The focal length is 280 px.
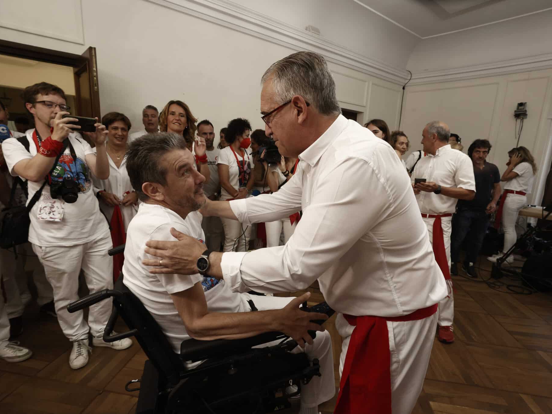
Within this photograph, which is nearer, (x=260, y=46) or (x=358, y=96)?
(x=260, y=46)

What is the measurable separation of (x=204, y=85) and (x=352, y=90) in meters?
3.10

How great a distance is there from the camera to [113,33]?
2.96 m

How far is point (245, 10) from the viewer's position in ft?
12.2

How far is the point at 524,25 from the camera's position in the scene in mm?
4823

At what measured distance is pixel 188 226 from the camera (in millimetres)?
1136

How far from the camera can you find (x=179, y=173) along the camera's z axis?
44.8 inches

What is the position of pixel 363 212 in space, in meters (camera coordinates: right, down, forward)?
(0.25, 0.01, 0.80)

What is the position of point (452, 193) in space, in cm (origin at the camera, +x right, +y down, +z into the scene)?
(151, -11, 238)

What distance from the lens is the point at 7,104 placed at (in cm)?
311

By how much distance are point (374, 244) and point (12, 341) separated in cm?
259

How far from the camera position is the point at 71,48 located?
2774 mm

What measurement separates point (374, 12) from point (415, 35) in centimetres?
146

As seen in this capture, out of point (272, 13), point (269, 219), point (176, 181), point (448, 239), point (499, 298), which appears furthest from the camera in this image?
point (272, 13)

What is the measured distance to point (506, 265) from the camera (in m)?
3.88

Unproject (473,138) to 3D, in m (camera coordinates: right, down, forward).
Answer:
(4.01, -1.39, 5.65)

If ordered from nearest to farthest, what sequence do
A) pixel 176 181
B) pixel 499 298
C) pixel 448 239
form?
pixel 176 181 → pixel 448 239 → pixel 499 298

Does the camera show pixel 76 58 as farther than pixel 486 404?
Yes

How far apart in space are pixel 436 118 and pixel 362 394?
6622mm

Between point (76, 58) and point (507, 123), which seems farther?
point (507, 123)

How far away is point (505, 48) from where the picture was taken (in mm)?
5106

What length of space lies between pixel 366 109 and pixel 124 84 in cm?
453

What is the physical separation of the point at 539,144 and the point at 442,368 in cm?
510
